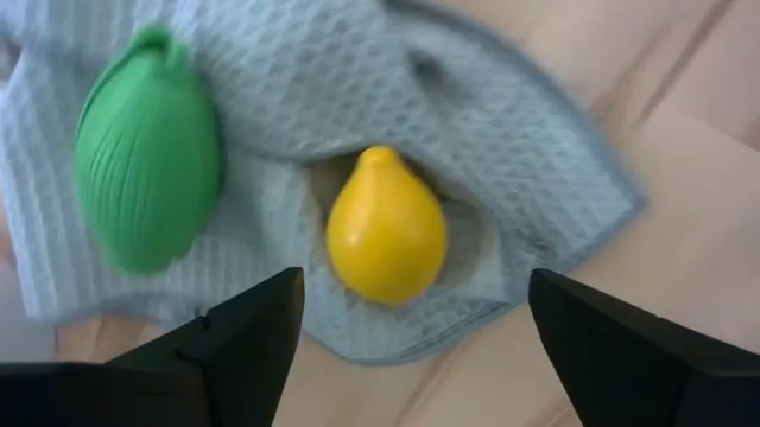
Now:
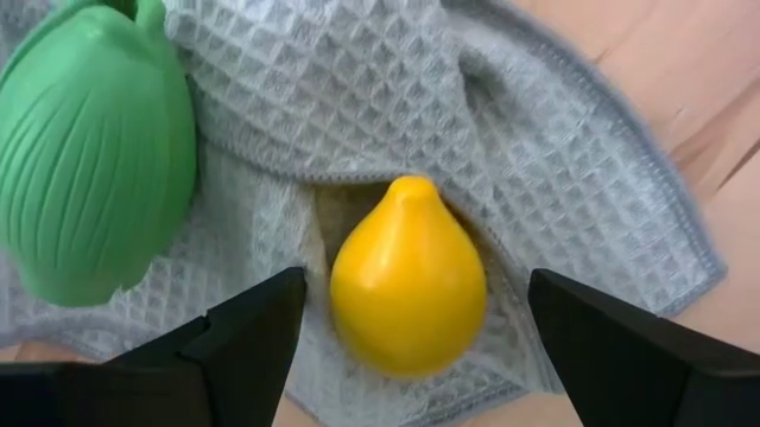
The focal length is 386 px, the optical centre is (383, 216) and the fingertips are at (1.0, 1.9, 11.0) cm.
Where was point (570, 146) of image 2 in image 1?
[507, 111]
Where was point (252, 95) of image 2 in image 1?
[254, 102]
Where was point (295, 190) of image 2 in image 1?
[293, 169]
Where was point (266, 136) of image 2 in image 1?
[267, 131]
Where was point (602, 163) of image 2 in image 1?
[534, 121]
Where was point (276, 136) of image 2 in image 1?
[275, 130]
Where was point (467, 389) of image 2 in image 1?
[452, 318]
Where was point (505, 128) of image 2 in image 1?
[455, 103]
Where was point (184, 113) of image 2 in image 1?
[207, 125]
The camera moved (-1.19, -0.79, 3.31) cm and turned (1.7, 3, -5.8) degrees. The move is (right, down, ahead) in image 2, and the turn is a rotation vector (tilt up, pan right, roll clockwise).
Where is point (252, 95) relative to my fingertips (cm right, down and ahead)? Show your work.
In image 1: (254, 102)
Lens distortion: small
Without the rotation = (254, 102) rotated by (-1.7, -3, 5.8) degrees = (244, 99)
Shift in x = 244 - 252 = -8 px, too small to triangulate
Estimated depth: about 10.1 cm
Right of the camera = (x - centre x) * depth / focal length = (252 - 383) * 10.1 / 386 = -3.4 cm
Down from the camera = (y - centre y) * depth / focal length = (95 - 216) * 10.1 / 386 = -3.2 cm
From the fingertips = (right, down, depth) - fingertips = (-3.4, -3.2, 10.1) - (1.0, 1.9, 11.0) = (-4.4, -5.1, -0.9) cm
Would closing now pinch that exact spot? no
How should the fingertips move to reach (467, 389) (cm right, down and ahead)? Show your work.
In image 1: (452, 318)
Lens distortion: small
Without the rotation = (452, 318) rotated by (-1.7, -3, 5.8) degrees = (421, 335)
Shift in y = 335 - 389 = -54 px
Pixels from centre = 335 - 216 = 119 px
Depth = (focal length * move down - pixels from centre * move ahead) / shift = (386 * (-0.79) - 119 * 3.31) / (-54) = (-304.94 - 393.89) / (-54) = -698.83 / (-54) = 12.9 cm
Right of the camera = (x - centre x) * depth / focal length = (467 - 383) * 12.9 / 386 = 2.8 cm
Down from the camera = (y - centre y) * depth / focal length = (389 - 216) * 12.9 / 386 = 5.8 cm
From the fingertips = (right, down, depth) - fingertips = (2.8, 5.8, 12.9) - (1.0, 1.9, 11.0) = (1.8, 3.9, 1.9) cm
Would closing now pinch that exact spot? no
